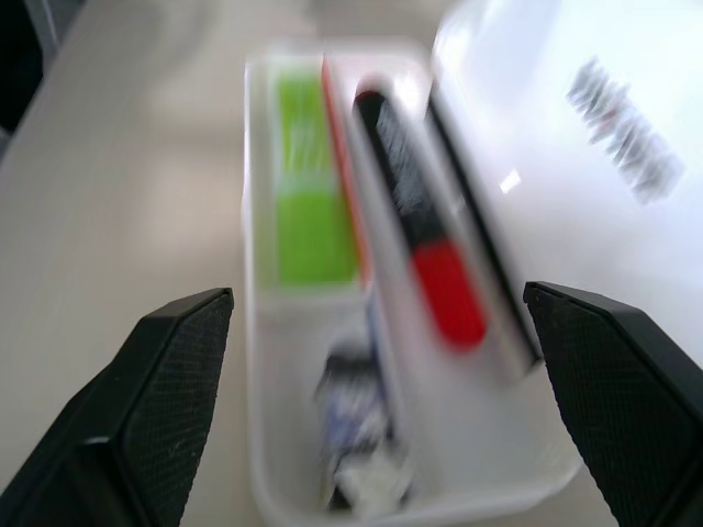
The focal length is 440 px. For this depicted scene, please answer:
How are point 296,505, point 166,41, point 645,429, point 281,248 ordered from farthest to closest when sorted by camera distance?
point 166,41
point 281,248
point 296,505
point 645,429

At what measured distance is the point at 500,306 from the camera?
0.490 feet

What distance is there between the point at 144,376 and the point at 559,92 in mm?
169

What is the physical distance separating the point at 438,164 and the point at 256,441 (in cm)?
13.5

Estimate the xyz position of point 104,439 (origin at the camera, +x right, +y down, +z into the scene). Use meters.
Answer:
(-0.030, 0.022, 0.053)

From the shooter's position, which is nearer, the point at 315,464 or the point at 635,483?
the point at 635,483

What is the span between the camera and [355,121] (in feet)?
0.659

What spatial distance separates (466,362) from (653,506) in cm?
7.7

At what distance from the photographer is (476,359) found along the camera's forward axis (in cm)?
13.9

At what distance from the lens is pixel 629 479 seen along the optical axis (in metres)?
0.066

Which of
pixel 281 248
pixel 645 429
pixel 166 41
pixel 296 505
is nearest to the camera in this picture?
pixel 645 429

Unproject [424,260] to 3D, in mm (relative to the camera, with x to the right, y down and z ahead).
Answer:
(28, 0, 150)

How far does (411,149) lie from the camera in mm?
184

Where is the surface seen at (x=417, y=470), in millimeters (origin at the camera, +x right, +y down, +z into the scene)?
(20, 56, 115)

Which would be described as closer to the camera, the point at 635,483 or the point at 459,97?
the point at 635,483

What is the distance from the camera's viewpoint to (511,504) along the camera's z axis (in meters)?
0.111

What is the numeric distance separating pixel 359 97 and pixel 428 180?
5.5cm

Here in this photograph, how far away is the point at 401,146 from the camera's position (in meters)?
0.183

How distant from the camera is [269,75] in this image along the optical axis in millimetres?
208

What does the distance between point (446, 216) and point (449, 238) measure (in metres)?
0.021

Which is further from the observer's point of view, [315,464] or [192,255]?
[192,255]

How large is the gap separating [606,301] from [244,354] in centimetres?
10.1

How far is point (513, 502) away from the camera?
11.1 centimetres
